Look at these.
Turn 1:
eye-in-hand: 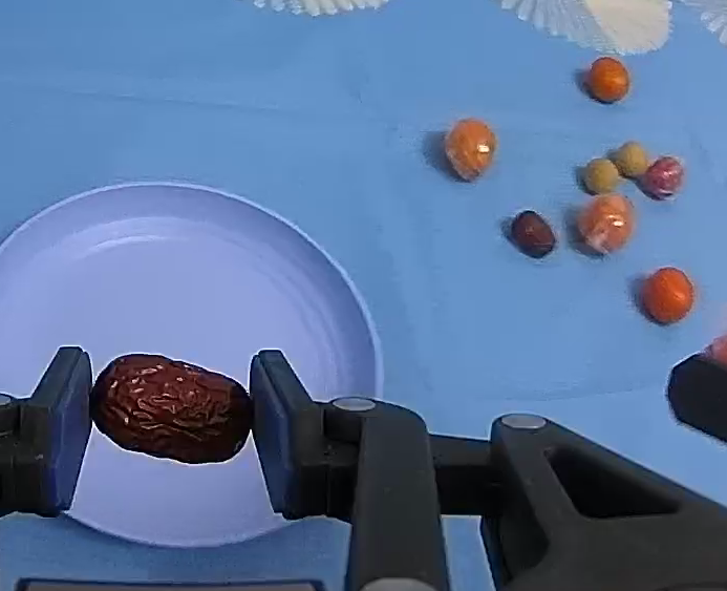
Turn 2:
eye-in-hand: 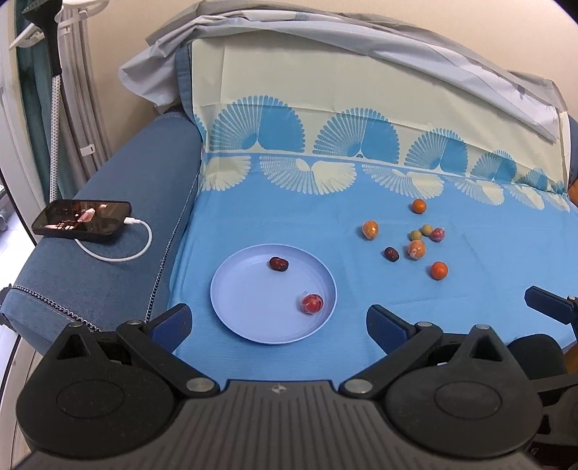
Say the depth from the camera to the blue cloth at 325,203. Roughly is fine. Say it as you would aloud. Sixty-five centimetres.
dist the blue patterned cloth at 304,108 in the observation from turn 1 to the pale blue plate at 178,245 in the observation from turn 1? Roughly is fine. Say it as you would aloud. Sixteen centimetres.
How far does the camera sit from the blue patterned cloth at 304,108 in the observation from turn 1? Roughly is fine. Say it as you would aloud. Fifty-two centimetres.
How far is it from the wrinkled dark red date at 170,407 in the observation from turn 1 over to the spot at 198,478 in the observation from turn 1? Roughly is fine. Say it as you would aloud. Twenty-three centimetres.
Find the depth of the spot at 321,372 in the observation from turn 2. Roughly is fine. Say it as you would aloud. Thirty-four centimetres.
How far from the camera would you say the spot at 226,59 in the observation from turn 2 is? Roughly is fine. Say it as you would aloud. Sixty-one centimetres.
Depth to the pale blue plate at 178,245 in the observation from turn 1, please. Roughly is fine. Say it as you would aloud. Forty-two centimetres.
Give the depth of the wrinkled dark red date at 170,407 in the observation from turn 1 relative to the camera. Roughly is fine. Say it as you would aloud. Thirteen centimetres.
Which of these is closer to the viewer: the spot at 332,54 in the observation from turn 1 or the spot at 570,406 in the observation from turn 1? The spot at 570,406 in the observation from turn 1.
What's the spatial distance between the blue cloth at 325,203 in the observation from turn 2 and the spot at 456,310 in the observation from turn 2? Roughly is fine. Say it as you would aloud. Thirty-nine centimetres.
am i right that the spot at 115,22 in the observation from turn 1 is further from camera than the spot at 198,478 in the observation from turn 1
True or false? True.
